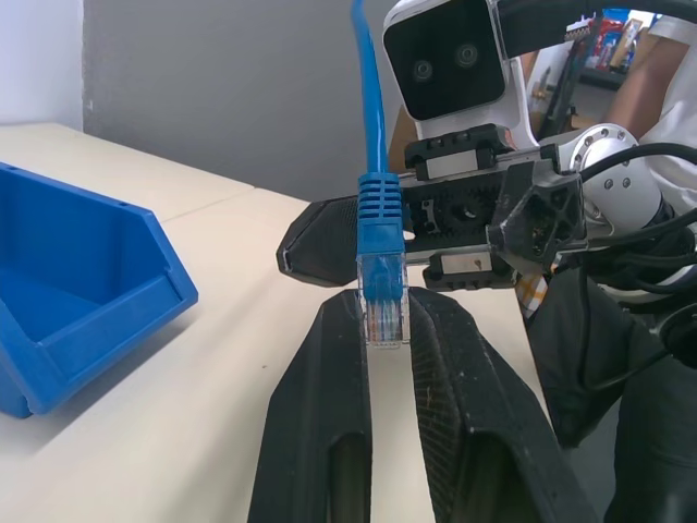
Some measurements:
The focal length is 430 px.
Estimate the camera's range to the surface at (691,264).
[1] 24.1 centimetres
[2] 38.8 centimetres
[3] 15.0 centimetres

[1] 24.1 centimetres

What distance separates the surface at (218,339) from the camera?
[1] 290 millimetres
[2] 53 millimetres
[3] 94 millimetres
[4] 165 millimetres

[1] 290 millimetres

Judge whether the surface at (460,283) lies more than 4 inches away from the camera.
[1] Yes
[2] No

[1] Yes

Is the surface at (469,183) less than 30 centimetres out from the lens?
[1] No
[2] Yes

[2] Yes

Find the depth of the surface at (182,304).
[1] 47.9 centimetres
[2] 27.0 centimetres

[2] 27.0 centimetres

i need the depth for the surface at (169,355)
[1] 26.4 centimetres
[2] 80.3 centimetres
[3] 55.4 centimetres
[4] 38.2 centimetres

[1] 26.4 centimetres

